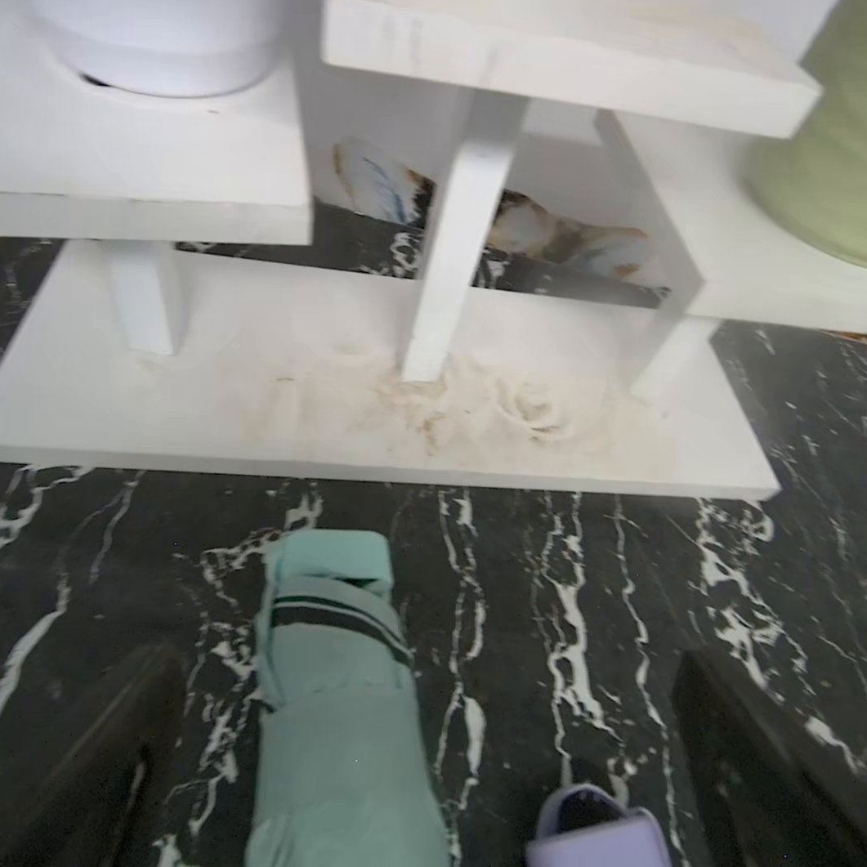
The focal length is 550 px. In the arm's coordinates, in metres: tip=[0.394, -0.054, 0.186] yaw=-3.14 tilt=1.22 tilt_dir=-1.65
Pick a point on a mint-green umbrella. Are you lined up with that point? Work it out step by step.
Mint-green umbrella: pixel (345, 694)
Spot straight below the gripper: (355, 787)
Error right in the picture ≈ -0.006 m
Error up in the picture ≈ 0.026 m
Picture right, in the arm's axes = (cos(yaw), sin(yaw)) = (cos(-3.14), sin(-3.14)) = (-1.000, -0.002)
Picture up, in the arm's axes = (-sin(yaw), cos(yaw)) = (0.002, -1.000)
Move = error right × picture right + error up × picture up = -0.006 × (-1.000, -0.002) + 0.026 × (0.002, -1.000) = (0.006, -0.026) m
New position = tip + move = (0.394, -0.054) + (0.006, -0.026) = (0.400, -0.080) m
Length of the move = √(0.006² + (-0.026)²) = 0.027 m
Lined up (within 0.02 m)? 0.027 ≥ 0.02, so no
